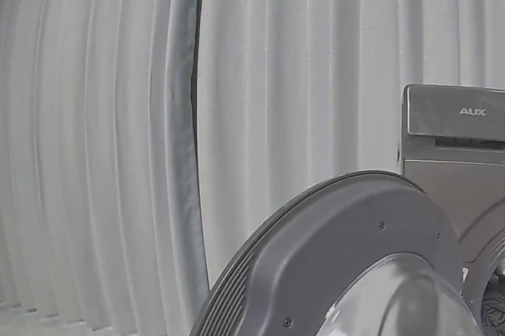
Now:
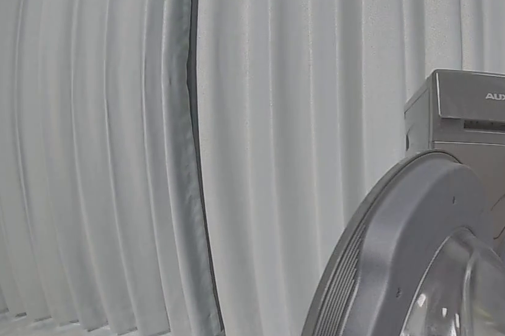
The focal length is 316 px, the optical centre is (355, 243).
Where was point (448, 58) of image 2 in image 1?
[446, 69]
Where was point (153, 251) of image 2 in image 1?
[154, 257]
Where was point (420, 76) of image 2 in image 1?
[415, 92]
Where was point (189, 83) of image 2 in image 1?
[191, 97]
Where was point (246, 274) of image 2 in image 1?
hidden
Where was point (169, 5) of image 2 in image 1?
[173, 22]
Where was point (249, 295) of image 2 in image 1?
hidden
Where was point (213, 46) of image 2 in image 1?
[213, 62]
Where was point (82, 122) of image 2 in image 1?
[93, 131]
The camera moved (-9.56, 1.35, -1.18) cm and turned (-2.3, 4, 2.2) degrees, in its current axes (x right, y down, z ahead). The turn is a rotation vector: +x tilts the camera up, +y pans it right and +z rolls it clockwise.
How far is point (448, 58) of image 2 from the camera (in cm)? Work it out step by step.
Match in image 1: (446, 69)
Lens distortion: too large to triangulate
Estimated depth ≈ 87.9 cm
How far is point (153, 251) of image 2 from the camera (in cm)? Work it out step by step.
Match in image 1: (154, 257)
Lens distortion: too large to triangulate
Estimated depth ≈ 105.5 cm
